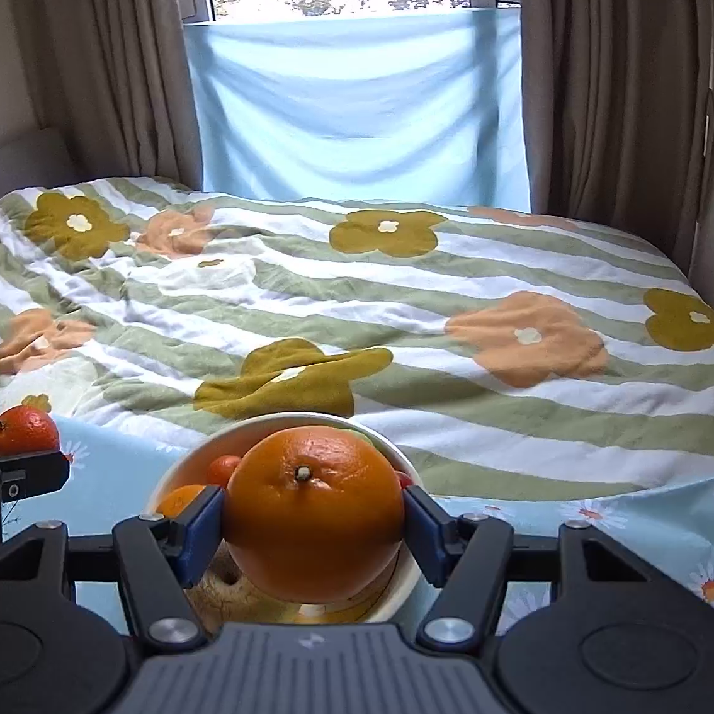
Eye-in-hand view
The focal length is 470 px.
The big orange at (312, 506) is at a depth of 11.7 centimetres.
The red fruit at (22, 429) is at a depth of 18.0 centimetres.
The white bowl at (396, 594) is at a depth of 25.0 centimetres.
The fruit bowl at (225, 591) is at a depth of 23.9 centimetres.
